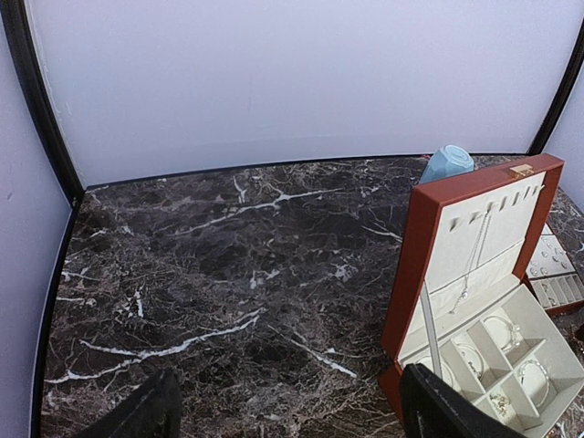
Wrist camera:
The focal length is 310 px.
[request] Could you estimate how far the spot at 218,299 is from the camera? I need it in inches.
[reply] 14.6in
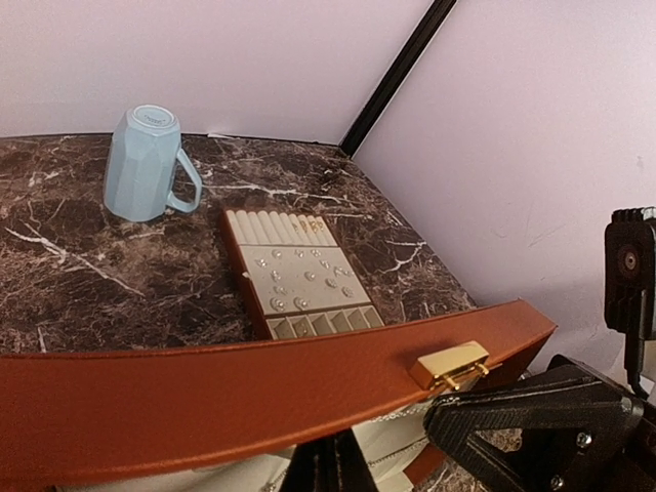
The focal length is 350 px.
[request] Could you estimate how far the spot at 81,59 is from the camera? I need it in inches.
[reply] 13.6in
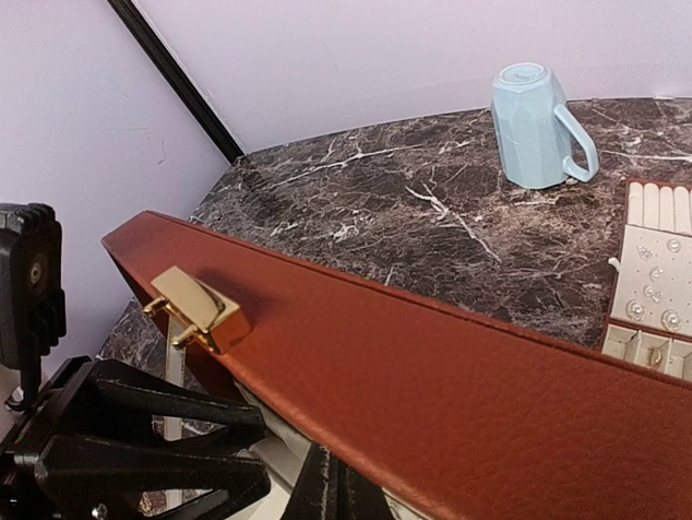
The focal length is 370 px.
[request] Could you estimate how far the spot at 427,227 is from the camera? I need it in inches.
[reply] 15.1in
